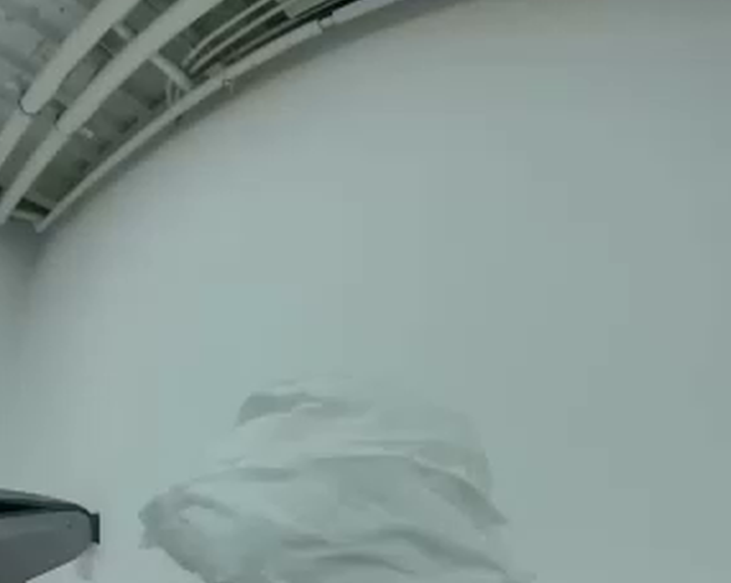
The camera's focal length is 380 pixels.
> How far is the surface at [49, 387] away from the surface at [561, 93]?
72.5 inches.
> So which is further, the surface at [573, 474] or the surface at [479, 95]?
The surface at [479, 95].
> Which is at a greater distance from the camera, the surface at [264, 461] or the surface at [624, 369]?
The surface at [624, 369].
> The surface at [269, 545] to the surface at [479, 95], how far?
35.3 inches.
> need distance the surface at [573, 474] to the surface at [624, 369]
6.5 inches.
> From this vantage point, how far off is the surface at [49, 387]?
49.2 inches.
